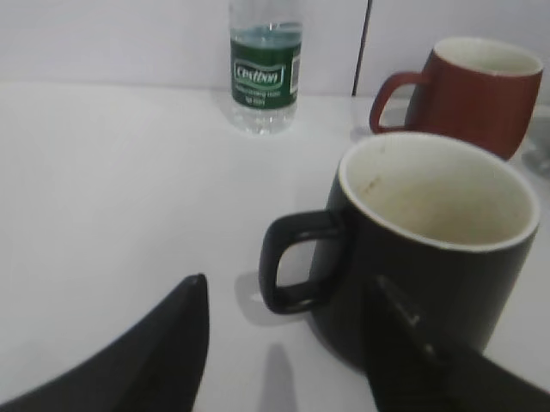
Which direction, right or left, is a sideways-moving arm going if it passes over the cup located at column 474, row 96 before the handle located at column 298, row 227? left
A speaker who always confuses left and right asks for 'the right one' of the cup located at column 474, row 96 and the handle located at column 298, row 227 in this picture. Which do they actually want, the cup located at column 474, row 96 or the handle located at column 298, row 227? the handle
